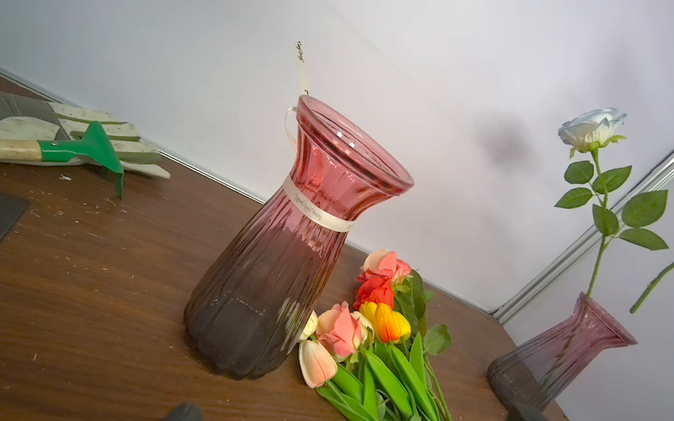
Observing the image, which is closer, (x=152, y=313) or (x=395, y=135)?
(x=152, y=313)

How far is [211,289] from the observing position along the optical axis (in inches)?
10.31

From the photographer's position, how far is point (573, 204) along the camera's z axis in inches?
21.67

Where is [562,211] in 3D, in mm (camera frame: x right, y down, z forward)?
(545, 3, 739)

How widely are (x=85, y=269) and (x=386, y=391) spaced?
1.024 ft

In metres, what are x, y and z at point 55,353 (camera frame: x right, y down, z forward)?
(-0.192, 0.092, 0.220)

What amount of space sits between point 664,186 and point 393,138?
0.70 meters

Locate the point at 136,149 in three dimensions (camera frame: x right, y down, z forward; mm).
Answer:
(-262, -73, 435)

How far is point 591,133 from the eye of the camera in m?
0.47

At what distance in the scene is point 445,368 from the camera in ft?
1.63

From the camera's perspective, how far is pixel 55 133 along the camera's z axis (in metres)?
0.37

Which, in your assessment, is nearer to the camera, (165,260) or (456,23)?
(165,260)

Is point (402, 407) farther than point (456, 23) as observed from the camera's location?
No

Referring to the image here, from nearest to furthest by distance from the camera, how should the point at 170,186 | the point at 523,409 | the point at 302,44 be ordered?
the point at 523,409, the point at 170,186, the point at 302,44

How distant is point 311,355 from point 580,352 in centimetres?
44.7

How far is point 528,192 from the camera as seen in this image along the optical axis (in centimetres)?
69.0

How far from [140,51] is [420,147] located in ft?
1.49

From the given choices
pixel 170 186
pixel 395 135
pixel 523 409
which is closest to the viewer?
pixel 523 409

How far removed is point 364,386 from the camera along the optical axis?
1.095 feet

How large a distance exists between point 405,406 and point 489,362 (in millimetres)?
354

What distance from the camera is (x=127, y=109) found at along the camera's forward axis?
0.49m

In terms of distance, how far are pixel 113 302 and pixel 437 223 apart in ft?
1.92

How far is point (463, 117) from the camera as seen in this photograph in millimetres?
578
